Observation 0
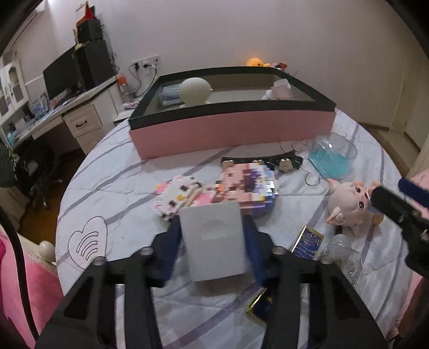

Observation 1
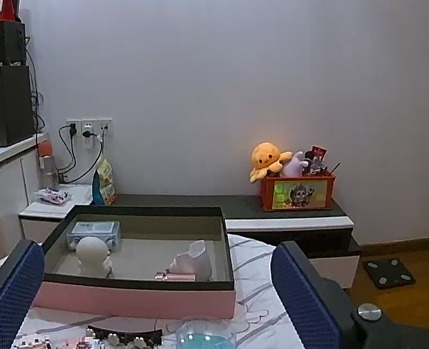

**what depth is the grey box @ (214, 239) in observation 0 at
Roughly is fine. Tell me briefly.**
Estimated at 98mm.

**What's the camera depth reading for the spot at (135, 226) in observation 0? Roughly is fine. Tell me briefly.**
About 133mm from the camera.

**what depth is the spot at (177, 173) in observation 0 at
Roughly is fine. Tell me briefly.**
Approximately 176mm.

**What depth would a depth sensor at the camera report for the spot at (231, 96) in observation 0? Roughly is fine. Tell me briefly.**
About 309mm from the camera.

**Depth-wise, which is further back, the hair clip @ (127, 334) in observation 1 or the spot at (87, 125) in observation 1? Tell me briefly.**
The spot at (87, 125) in observation 1 is further away.

